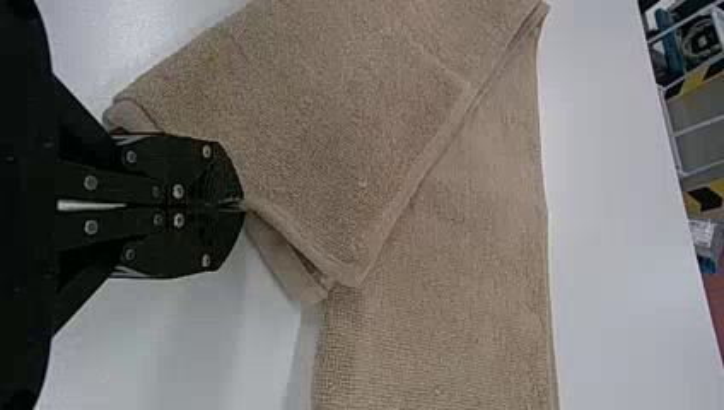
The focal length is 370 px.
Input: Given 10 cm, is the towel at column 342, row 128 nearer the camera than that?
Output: no
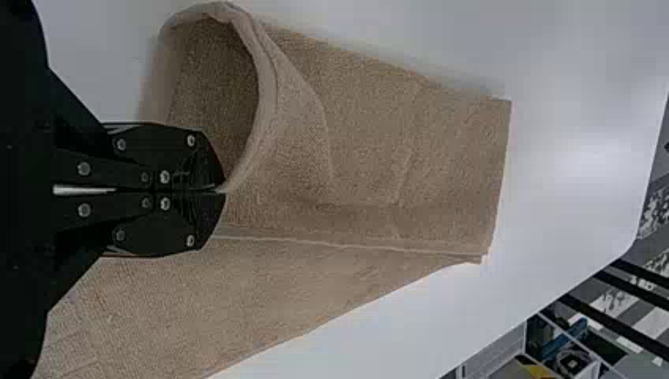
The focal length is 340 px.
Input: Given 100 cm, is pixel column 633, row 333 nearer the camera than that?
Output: no
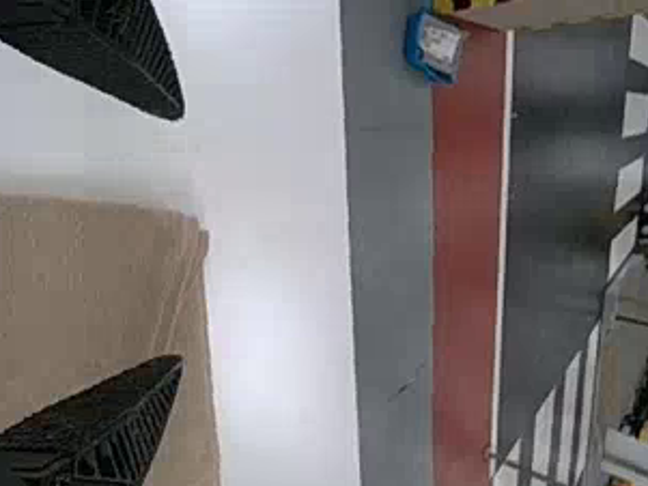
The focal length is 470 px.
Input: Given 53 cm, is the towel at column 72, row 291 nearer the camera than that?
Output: yes
